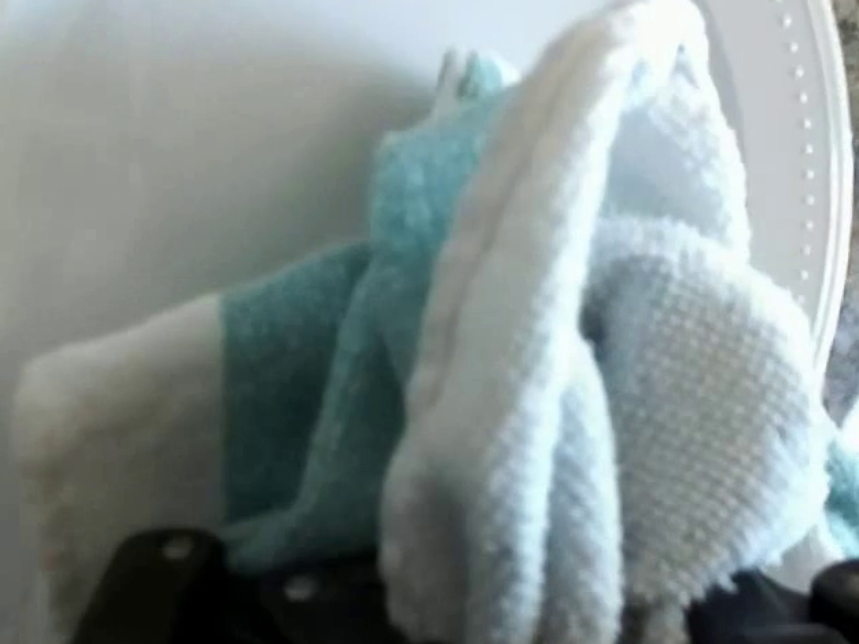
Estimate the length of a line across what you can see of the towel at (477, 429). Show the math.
Actual size ≈ 10.1 cm
Opposite edges: (50, 590), (798, 309)
Apparent size = √((798 − 50)² + (590 − 309)²) = 799 px
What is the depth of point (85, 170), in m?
0.14
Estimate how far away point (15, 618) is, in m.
0.15
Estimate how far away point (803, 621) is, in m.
0.12
